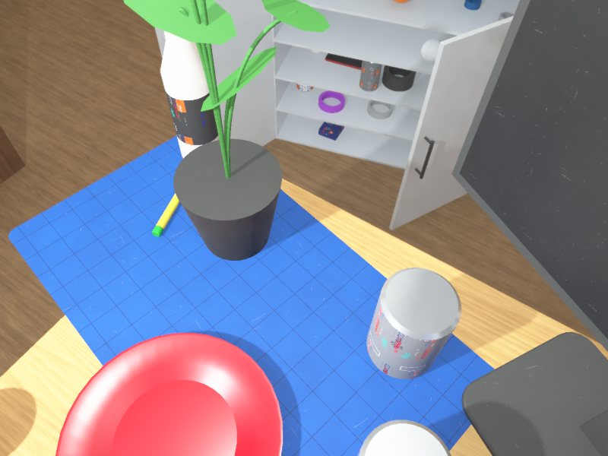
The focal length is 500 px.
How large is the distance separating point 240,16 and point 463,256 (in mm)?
1048

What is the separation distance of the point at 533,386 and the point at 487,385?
4.7 cm

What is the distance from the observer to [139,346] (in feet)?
1.69

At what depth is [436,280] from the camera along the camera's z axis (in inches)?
18.29

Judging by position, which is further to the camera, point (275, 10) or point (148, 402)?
point (148, 402)

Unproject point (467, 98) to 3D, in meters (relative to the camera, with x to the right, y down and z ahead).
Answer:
(0.448, -0.355, 1.358)

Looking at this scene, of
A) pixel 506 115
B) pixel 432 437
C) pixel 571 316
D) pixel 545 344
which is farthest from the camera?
pixel 571 316

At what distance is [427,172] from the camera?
1.55 metres

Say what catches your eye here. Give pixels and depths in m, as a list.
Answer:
- can [412, 322]: 0.439 m
- pen [166, 216]: 0.624 m

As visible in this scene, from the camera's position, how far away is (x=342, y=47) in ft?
5.29

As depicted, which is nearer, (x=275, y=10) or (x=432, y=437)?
(x=432, y=437)

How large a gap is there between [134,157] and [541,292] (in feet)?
5.02

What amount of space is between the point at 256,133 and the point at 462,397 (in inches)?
59.49

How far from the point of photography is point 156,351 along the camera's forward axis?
0.52 meters

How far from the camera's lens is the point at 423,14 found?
4.823 feet

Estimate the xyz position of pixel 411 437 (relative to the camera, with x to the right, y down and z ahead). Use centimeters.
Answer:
(8.3, 16.1, 38.3)

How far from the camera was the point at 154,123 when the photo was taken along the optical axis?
2027mm

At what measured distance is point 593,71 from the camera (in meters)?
0.33
